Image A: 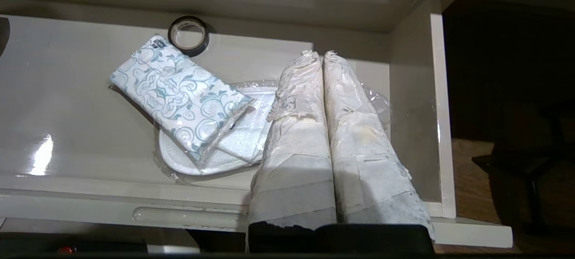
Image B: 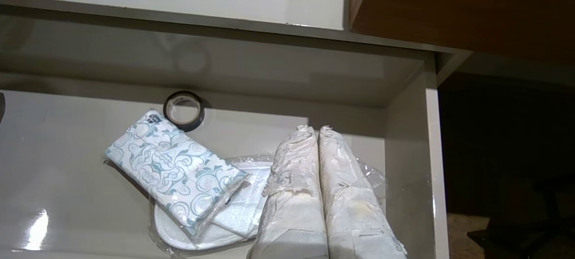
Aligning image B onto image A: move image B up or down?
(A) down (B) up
B
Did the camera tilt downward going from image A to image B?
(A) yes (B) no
B
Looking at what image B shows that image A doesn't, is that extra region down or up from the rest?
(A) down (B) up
B
